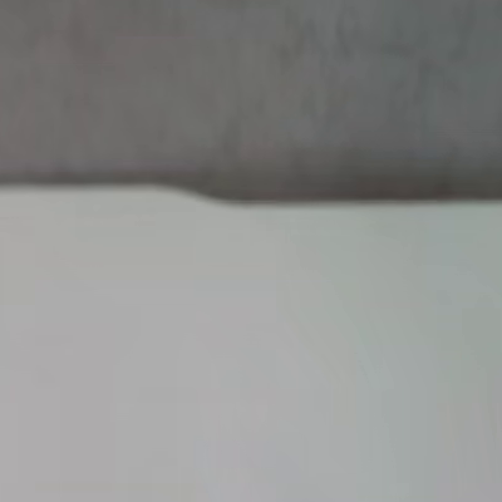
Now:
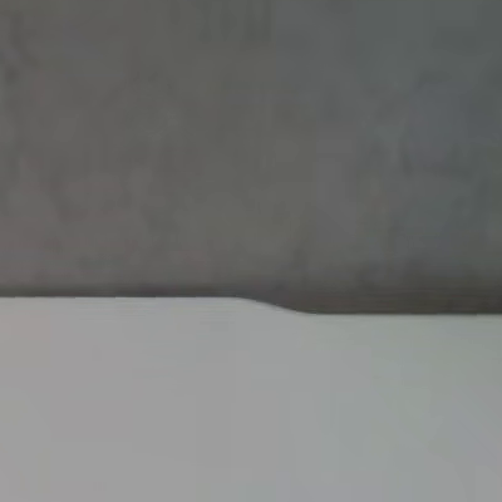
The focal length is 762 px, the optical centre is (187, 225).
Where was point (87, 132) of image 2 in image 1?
[5, 5]
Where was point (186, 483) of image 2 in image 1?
[109, 386]
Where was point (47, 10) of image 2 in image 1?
out of view
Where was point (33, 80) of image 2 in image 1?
out of view
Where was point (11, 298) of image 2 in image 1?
out of view
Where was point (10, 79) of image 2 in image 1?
out of view
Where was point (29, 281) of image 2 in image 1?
out of view
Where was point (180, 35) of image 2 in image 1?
out of view
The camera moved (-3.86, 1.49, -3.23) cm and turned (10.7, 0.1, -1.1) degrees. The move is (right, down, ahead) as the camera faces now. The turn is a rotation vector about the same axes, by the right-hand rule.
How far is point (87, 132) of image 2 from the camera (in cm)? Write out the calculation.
Same point in image 1: (5, 5)
Lens distortion: small
With the camera's turn undone = (5, 5) rotated by (-10.7, -0.1, 1.1) degrees = (13, 150)
Parallax in x = 13 - 87 = -74 px
Pixels from centre = 13 - 187 = -174 px
Depth = (focal length × move right - pixels from centre × move ahead) / parallax = (762 × (-3.86) - (-174) × (-3.23)) / (-74) = (-2941.32 - 562.02) / (-74) = -3503.34 / (-74) = 47.3 cm
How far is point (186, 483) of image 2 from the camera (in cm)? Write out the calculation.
Same point in image 1: (109, 386)
Lens distortion: small
With the camera's turn undone = (109, 386) rotated by (-10.7, -0.1, 1.1) degrees = (98, 541)
Parallax in x = 98 - 186 = -88 px
Pixels from centre = 98 - 187 = -89 px
Depth = (focal length × move right - pixels from centre × move ahead) / parallax = (762 × (-3.86) - (-89) × (-3.23)) / (-88) = (-2941.32 - 287.47) / (-88) = -3228.79 / (-88) = 36.7 cm
